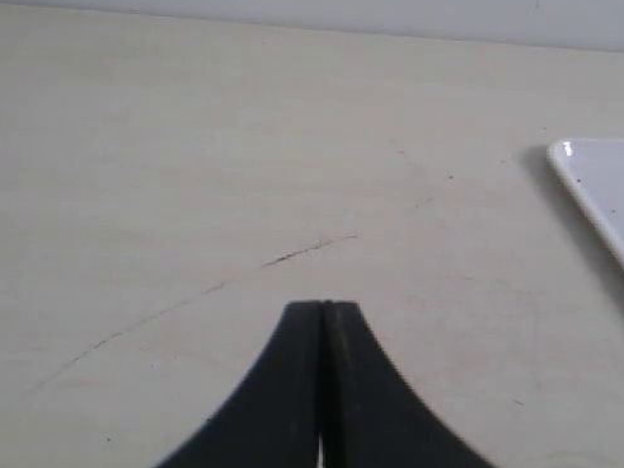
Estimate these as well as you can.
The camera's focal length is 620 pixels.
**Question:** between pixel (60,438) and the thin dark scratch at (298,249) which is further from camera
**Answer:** The thin dark scratch at (298,249).

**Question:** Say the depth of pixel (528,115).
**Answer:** 54cm.

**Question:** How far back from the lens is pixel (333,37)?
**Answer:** 64cm.

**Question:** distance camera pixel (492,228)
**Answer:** 42cm.

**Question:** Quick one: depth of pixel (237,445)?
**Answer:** 7cm.

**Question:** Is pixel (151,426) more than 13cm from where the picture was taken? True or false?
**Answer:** True.

